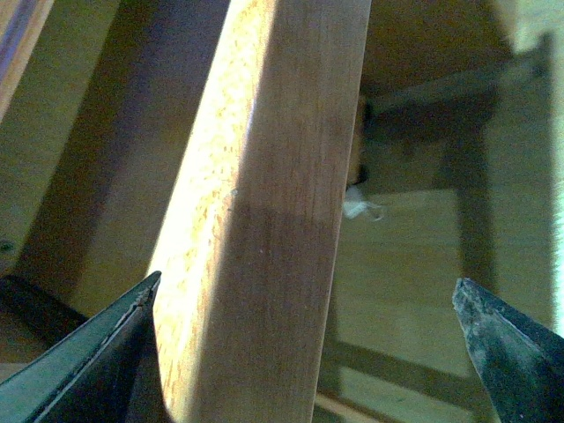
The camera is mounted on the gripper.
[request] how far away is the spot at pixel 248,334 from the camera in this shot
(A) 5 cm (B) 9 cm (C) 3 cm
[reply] (B) 9 cm
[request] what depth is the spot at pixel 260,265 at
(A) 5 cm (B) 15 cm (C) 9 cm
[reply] (C) 9 cm
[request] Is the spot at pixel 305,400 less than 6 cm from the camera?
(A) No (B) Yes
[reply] (A) No
